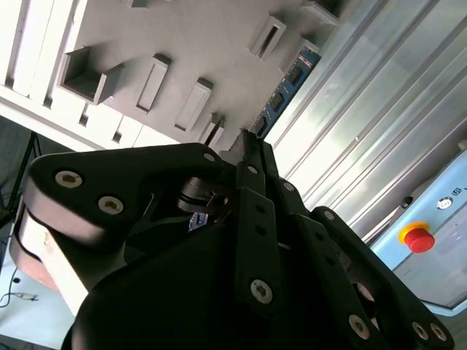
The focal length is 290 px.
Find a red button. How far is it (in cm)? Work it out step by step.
Position in the image: (419, 240)
Opposite edges: (410, 231), (428, 250)
Size in the image = √((428 − 410)² + (250 − 231)²) = 26 px
Physical size ≈ 3.0 cm
Distance from the camera = focal length × physical size ÷ size in the image = 290 × 3.0 ÷ 26 = 33.5 cm
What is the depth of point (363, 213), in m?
0.387
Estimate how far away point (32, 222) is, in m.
0.075
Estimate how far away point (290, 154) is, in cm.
34.2
